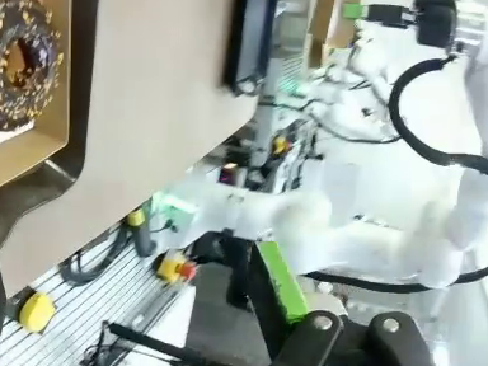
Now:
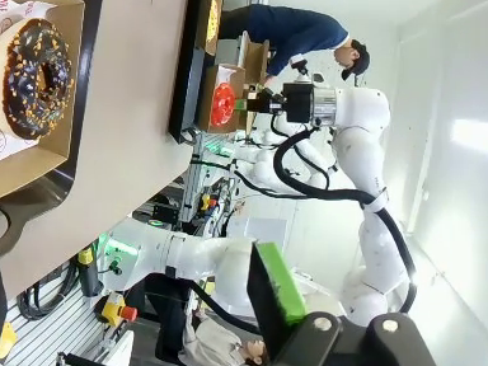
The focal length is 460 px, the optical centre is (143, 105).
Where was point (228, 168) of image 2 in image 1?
[302, 110]
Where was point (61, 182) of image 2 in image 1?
[68, 164]
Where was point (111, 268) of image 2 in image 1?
[167, 226]
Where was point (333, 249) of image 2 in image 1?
[409, 195]
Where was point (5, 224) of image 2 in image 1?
out of view
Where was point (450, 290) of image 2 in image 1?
out of view
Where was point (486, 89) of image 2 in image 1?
out of view
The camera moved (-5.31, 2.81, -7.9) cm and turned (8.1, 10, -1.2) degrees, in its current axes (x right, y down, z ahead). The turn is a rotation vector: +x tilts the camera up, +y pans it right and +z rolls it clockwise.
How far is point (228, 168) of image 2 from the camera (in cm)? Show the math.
In image 1: (302, 110)
Lens distortion: too large to triangulate
Depth ≈ 281.0 cm
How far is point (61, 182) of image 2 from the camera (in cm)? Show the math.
In image 1: (68, 164)
Lens distortion: small
Corrected for the turn = (68, 164) rotated by (-8.1, -10, 1.2) degrees = (-24, 234)
Parallax in x = -24 - 61 = -85 px
Pixels from centre = -24 - 143 = -167 px
Depth = (focal length · move right - pixels from centre · move ahead) / parallax = (460 · (-5.31) - (-167) · (-7.9)) / (-85) = (-2442.6 - 1319.3) / (-85) = -3761.9 / (-85) = 44.3 cm
